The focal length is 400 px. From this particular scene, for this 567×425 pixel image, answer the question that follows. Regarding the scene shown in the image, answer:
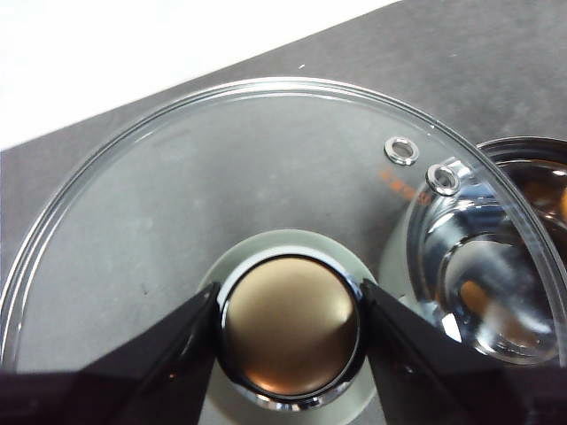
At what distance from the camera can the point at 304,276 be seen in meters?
0.109

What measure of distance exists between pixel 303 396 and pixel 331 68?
580 millimetres

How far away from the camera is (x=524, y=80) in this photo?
570 mm

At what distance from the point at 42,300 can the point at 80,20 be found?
33.6cm

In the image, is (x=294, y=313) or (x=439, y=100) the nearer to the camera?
(x=294, y=313)

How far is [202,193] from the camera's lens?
533 mm

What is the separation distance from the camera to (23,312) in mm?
158

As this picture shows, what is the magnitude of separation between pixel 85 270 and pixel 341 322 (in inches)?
18.58

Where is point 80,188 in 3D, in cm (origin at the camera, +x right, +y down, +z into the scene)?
(-9.2, -1.1, 17.8)

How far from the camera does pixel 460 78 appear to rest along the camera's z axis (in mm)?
581

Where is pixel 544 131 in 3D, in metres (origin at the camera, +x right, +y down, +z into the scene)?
(0.333, -0.107, 0.530)

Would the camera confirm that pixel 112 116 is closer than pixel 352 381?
No

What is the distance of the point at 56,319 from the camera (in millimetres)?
470

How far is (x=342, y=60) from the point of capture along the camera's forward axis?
618 mm

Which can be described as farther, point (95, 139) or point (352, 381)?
point (95, 139)

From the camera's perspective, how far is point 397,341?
9.2 cm
